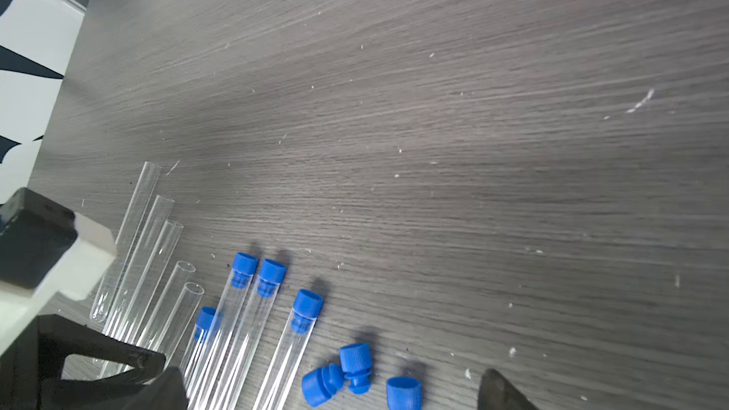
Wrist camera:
1. Estimate the sideways and vertical offset of the blue stopper @ (403, 390) from the gripper's line of sight.
A. right: 27 millimetres / up: 54 millimetres
B. left: 27 millimetres / down: 54 millimetres
C. left: 27 millimetres / up: 54 millimetres
D. right: 27 millimetres / down: 54 millimetres
D.
2. What forward advance puts the fingertips level with the blue stopper @ (403, 390)?
A. 35 millimetres
B. 12 millimetres
C. 61 millimetres
D. 20 millimetres
A.
3. How far must the fingertips go to be at the test tube @ (306, 309)?
A. 151 millimetres
B. 100 millimetres
B.
